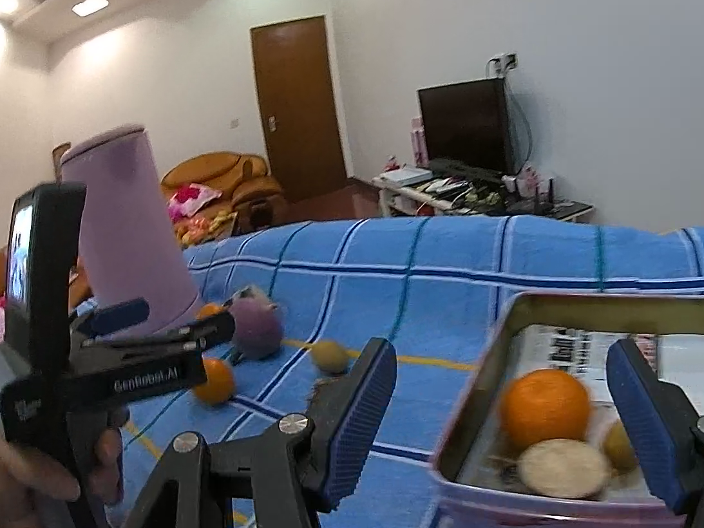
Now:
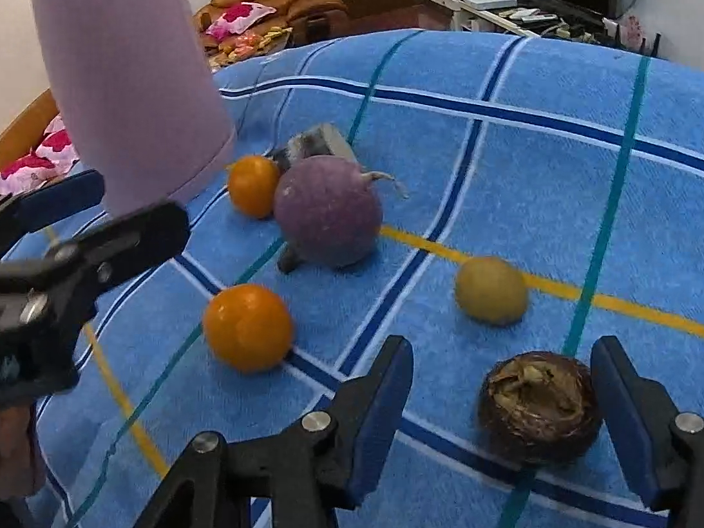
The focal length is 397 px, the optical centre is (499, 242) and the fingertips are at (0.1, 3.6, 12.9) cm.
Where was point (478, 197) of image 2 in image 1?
[334, 317]
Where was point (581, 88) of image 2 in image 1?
[386, 246]
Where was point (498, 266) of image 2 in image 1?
[332, 347]
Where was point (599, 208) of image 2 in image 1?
[394, 311]
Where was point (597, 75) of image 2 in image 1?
[395, 236]
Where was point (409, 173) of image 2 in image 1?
[300, 310]
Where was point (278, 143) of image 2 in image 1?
[227, 298]
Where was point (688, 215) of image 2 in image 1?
[444, 304]
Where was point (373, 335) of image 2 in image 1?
[276, 384]
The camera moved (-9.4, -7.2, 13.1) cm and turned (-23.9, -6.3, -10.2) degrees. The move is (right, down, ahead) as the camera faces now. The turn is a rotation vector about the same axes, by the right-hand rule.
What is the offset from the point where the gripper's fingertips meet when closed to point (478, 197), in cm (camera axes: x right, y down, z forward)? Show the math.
Same point in image 1: (334, 317)
Lens distortion: too large to triangulate
Depth ~ 19.7 cm
Right of the camera = (x - centre x) * depth / focal length = (478 - 499) * 19.7 / 397 = -1.0 cm
Down from the camera = (y - centre y) * depth / focal length = (197 - 242) * 19.7 / 397 = -2.2 cm
Offset = (right, down, depth) - fingertips = (-1.0, -2.2, 19.7) - (0.1, 3.6, 12.9) = (-1.1, -5.8, 6.8) cm
Would the fingertips close on that exact spot? no
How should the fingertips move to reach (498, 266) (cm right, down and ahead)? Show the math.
Same point in image 1: (332, 347)
Lens distortion: too large to triangulate
Depth ~ 15.0 cm
Right of the camera = (x - centre x) * depth / focal length = (498 - 499) * 15.0 / 397 = 0.0 cm
Down from the camera = (y - centre y) * depth / focal length = (266 - 242) * 15.0 / 397 = 0.9 cm
Offset = (right, down, depth) - fingertips = (0.0, 0.9, 15.0) - (0.1, 3.6, 12.9) = (-0.1, -2.7, 2.1) cm
Would the fingertips close on that exact spot? no
